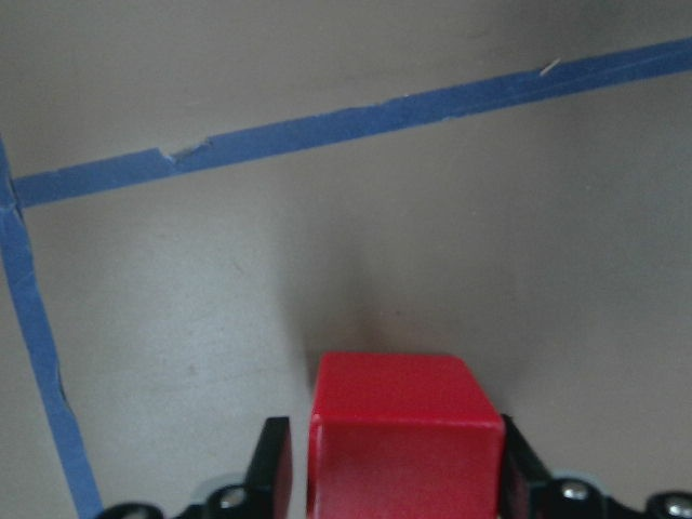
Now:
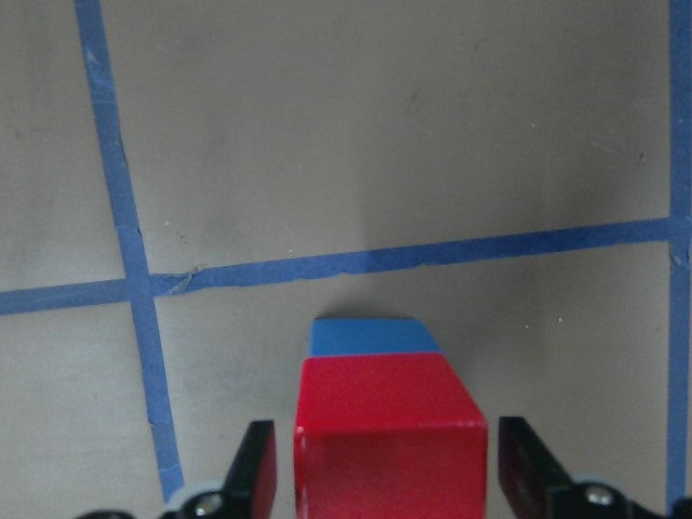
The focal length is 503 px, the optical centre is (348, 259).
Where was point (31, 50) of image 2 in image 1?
out of view
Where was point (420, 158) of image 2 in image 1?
out of view
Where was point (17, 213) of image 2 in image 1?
out of view
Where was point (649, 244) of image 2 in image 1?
out of view
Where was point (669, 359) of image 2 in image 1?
out of view
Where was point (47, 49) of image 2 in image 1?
out of view
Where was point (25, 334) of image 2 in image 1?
[592, 121]
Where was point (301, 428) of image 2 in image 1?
moved
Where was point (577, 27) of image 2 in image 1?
out of view
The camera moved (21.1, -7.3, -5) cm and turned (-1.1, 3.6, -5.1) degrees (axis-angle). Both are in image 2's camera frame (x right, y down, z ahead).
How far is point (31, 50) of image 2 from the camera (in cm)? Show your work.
Match in image 1: out of view, so can't triangulate
Estimated depth ≈ 19.7 cm
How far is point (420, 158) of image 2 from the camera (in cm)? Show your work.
Match in image 1: out of view, so can't triangulate
Estimated depth ≈ 21.1 cm
